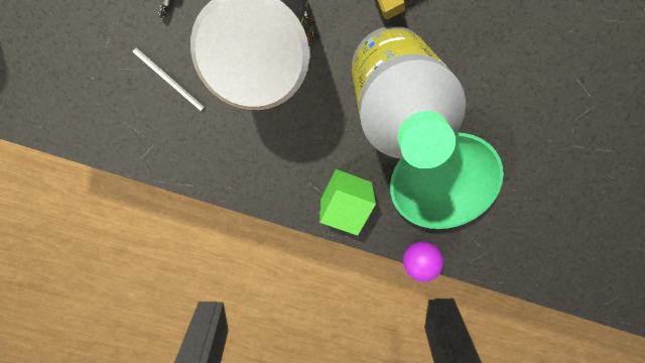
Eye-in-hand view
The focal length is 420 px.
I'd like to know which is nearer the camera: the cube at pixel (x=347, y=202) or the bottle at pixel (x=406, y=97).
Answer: The bottle.
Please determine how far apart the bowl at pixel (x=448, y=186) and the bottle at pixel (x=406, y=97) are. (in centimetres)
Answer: Approximately 20.4 cm.
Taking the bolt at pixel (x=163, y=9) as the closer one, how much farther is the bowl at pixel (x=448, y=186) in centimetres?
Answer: Approximately 8.8 cm.
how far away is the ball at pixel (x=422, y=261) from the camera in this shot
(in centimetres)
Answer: Approximately 43.7 cm.
